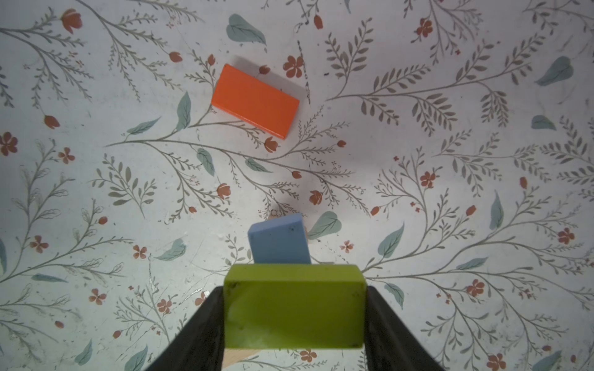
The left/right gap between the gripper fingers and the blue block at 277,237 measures 0.007 meters left.
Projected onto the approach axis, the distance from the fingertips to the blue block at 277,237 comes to 0.019 meters.
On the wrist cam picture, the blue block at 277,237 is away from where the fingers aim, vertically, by 0.018 meters up.
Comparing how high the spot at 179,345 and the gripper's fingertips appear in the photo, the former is lower.
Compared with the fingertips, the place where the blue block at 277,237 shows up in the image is higher.
